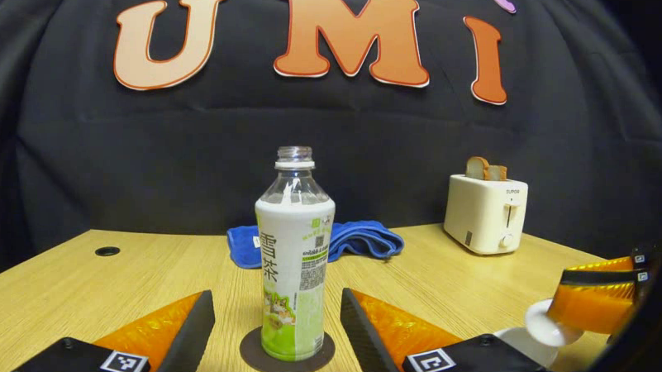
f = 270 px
How far off is the coaster @ (252, 355) from whoever took this picture, in inches? -> 7.1 inches
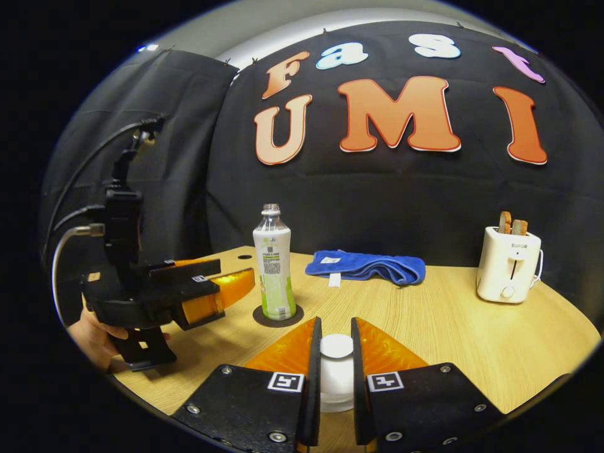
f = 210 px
How far off is the white teacup lid @ (336, 346) from whoever took this picture, in inches? -> 4.2 inches
